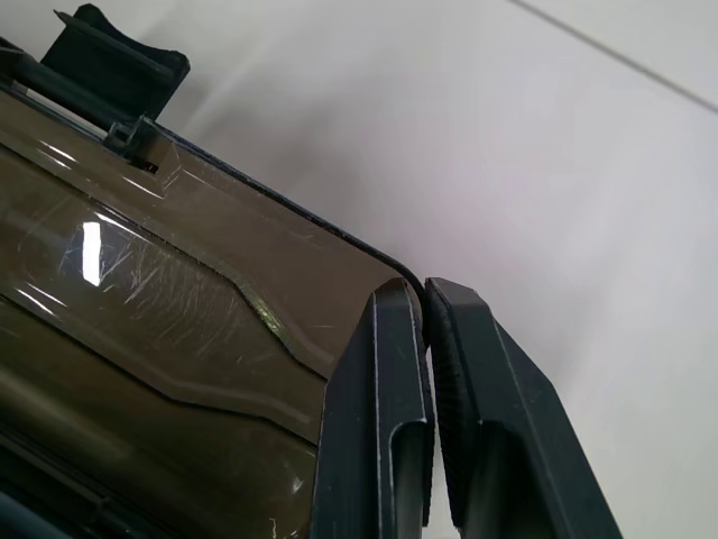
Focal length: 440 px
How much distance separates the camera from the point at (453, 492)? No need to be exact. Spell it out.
Seven centimetres

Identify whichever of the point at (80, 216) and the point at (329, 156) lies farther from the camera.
The point at (329, 156)

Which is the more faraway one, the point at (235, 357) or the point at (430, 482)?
The point at (235, 357)

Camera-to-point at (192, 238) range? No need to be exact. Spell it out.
Twelve centimetres

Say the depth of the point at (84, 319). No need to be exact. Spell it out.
Twelve centimetres

